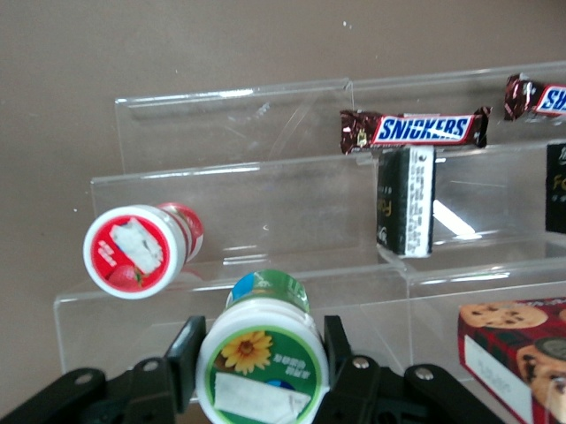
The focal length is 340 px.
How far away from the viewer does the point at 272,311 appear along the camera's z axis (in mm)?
138

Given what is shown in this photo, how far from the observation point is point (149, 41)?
0.35 metres

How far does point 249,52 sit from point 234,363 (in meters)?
0.32

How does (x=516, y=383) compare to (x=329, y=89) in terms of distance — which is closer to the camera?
(x=516, y=383)

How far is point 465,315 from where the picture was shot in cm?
21.5

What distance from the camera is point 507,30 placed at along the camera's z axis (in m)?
0.36

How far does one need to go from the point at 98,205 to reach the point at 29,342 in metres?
0.17

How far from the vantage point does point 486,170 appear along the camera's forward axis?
354 mm

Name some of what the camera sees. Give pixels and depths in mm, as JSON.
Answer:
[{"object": "green-and-orange label", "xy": [261, 366], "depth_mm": 134}]

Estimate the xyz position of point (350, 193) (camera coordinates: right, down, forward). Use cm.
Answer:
(6.7, -2.1, 36.3)

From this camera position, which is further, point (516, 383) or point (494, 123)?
point (494, 123)

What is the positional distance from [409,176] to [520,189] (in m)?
0.21

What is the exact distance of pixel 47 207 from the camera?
0.36 metres

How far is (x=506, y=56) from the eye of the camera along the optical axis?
1.191 ft

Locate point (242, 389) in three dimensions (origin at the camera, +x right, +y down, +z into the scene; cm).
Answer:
(-1.8, 7.0, 13.4)

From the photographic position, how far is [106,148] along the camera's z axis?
1.169 feet

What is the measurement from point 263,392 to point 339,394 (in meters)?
0.06

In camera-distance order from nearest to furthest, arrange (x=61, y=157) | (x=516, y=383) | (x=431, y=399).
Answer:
1. (x=431, y=399)
2. (x=516, y=383)
3. (x=61, y=157)
